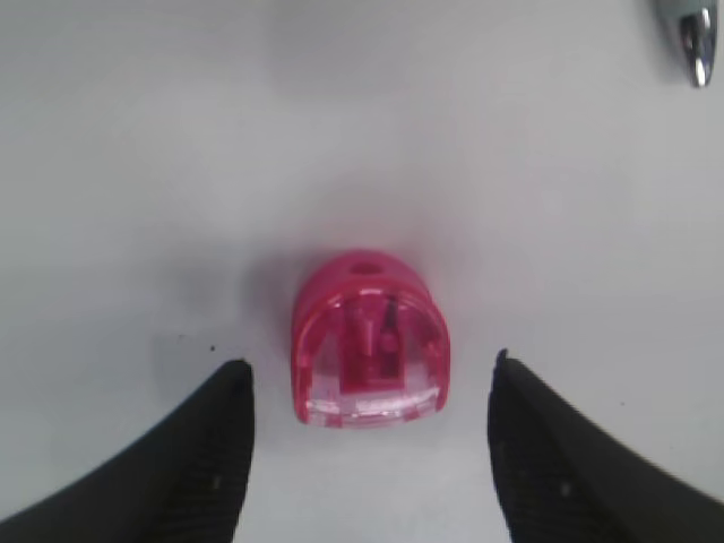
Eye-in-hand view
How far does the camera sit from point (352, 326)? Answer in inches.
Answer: 4.7 in
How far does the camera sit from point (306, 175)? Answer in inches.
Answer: 4.9 in
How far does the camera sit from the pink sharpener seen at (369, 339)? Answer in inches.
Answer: 4.7 in
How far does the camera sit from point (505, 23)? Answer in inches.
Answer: 4.6 in
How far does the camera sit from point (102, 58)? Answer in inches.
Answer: 4.4 in
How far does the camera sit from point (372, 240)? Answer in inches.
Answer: 5.1 in
